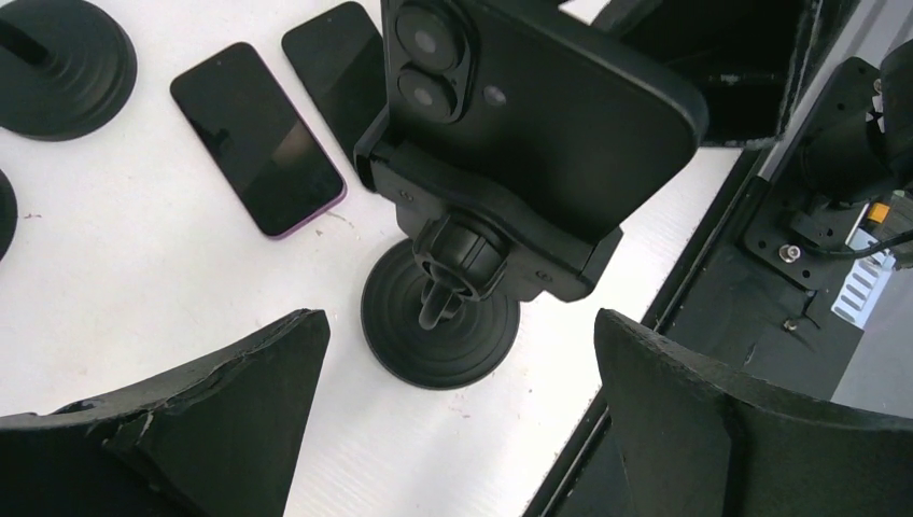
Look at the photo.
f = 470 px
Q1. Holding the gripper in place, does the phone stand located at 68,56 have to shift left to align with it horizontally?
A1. No.

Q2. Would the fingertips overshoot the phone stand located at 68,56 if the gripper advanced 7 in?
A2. No.

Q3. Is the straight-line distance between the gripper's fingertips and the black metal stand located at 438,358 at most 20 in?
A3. Yes.

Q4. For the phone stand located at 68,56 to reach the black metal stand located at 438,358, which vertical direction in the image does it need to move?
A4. Down.

